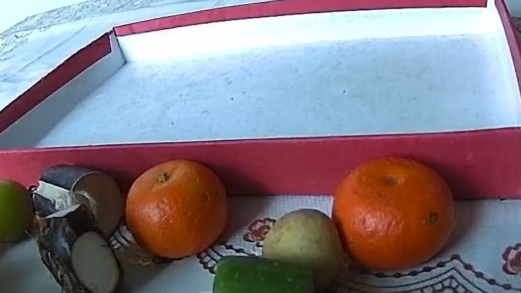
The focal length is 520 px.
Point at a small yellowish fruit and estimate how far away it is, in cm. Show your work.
Position in the image: (305, 240)
Edges: (275, 223), (346, 267)
Apparent size = √((346 − 275)² + (267 − 223)²) = 84 px
Physical size ≈ 2.9 cm
Depth = focal length × physical size / apparent size = 520 × 2.9 / 84 = 18.0 cm
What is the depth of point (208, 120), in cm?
31.1
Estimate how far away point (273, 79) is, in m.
0.336
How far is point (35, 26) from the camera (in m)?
0.751
